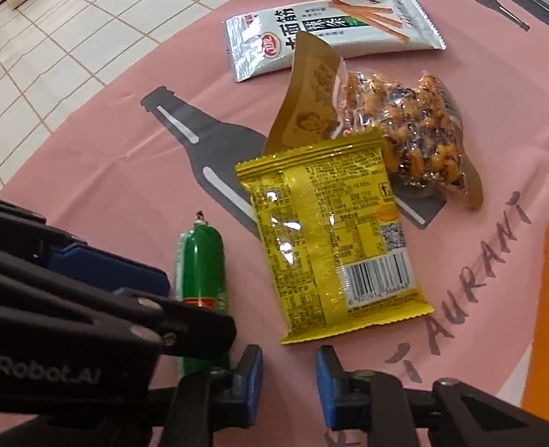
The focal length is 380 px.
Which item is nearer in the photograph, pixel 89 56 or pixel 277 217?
pixel 277 217

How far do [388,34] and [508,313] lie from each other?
18.0 centimetres

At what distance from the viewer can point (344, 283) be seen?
0.158m

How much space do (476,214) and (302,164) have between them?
0.095 m

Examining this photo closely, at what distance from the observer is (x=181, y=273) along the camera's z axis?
0.159m

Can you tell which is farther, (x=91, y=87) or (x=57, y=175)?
(x=91, y=87)

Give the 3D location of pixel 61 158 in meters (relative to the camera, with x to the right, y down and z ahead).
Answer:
(-0.132, -0.043, 0.211)

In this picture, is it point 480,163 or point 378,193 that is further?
point 480,163

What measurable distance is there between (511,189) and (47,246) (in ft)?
0.746

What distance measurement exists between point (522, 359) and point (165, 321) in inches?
6.51

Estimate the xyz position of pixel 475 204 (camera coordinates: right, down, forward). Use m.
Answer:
(0.103, -0.012, 0.179)

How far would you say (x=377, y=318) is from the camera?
156 millimetres

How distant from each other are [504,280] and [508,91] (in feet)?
0.431

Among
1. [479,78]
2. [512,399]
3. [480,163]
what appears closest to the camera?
[512,399]

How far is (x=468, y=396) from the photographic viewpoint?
2.97 inches

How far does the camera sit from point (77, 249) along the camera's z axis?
0.132 meters

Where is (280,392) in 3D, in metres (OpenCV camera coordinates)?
(0.002, 0.073, 0.156)

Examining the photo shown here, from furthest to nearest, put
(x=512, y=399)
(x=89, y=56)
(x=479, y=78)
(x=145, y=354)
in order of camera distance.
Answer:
(x=89, y=56), (x=479, y=78), (x=512, y=399), (x=145, y=354)

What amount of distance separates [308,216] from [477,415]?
110 mm

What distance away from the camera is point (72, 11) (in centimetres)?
27.6

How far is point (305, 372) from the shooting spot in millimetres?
159

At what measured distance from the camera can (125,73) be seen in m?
0.233

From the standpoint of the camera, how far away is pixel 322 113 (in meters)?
0.182
